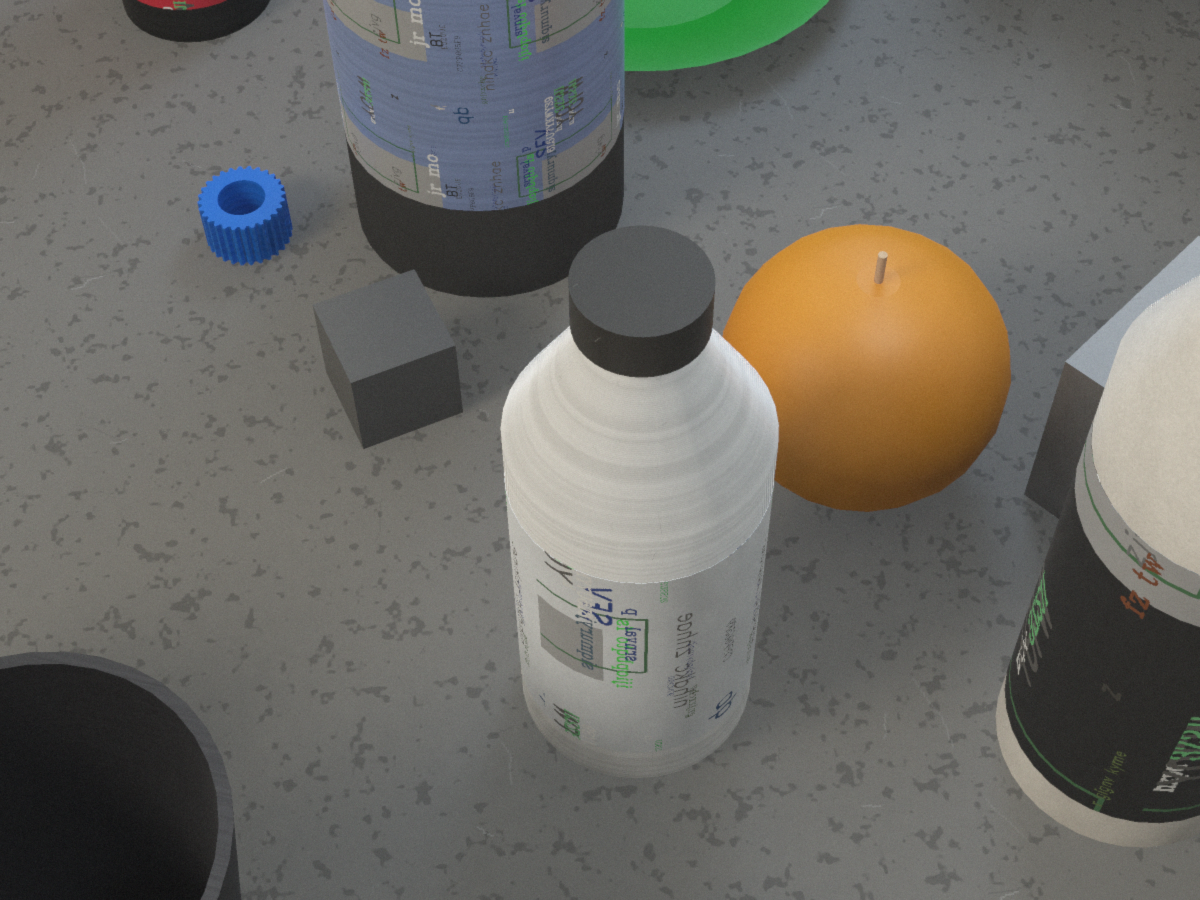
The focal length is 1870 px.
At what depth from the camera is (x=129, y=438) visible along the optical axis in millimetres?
561

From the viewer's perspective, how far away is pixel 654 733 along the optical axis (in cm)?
47.4

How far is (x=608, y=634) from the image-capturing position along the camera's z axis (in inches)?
17.11

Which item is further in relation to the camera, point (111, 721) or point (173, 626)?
point (173, 626)

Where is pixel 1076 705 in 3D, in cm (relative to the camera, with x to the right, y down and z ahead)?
(11.4, 6.1, 44.5)

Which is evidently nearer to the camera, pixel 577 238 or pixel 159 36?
pixel 577 238

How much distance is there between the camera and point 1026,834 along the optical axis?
0.484 meters

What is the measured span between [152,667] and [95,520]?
0.054 meters

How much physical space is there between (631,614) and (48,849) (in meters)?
0.151

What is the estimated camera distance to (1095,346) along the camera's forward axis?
498mm

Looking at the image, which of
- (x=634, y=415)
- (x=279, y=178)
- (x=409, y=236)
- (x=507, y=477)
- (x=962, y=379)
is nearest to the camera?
(x=634, y=415)

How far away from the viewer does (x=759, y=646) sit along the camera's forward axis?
51.7 cm

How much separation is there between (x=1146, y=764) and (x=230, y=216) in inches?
12.72

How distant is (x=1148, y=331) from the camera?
380 millimetres

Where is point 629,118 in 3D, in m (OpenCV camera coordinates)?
(0.010, -0.113, 0.639)

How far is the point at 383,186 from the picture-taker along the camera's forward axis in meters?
0.567

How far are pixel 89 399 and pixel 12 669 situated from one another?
186 mm
